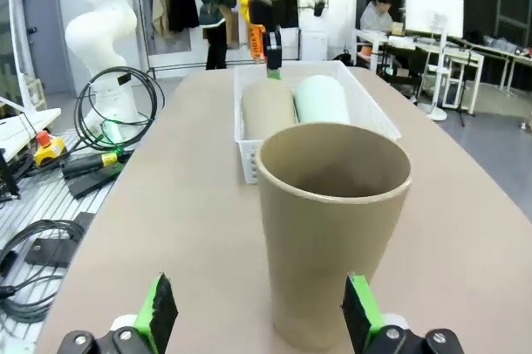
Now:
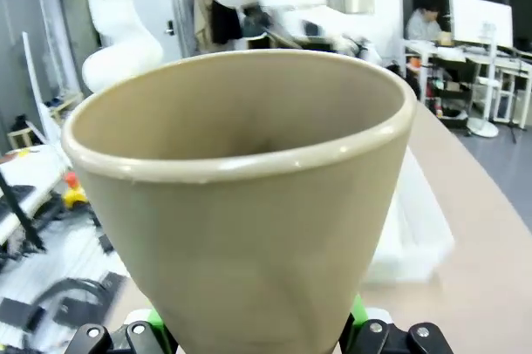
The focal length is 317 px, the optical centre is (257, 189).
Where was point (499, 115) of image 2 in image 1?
[448, 101]
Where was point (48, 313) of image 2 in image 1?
[20, 255]
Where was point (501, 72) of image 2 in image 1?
[450, 61]
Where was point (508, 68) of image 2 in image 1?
[458, 57]
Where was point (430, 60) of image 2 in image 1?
[380, 48]
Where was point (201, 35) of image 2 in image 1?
[159, 23]
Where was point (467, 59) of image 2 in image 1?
[416, 47]
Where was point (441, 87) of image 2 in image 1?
[391, 73]
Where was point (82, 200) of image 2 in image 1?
[52, 157]
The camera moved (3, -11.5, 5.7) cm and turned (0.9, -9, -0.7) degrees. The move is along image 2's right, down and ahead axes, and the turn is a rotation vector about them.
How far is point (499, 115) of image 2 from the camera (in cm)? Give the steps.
Same point in image 1: (448, 101)
Lens distortion: too large to triangulate
Depth by eye ≈ 237.4 cm
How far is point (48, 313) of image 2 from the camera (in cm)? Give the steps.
Same point in image 1: (20, 255)
Lens distortion: too large to triangulate
Depth by eye ≈ 50.4 cm
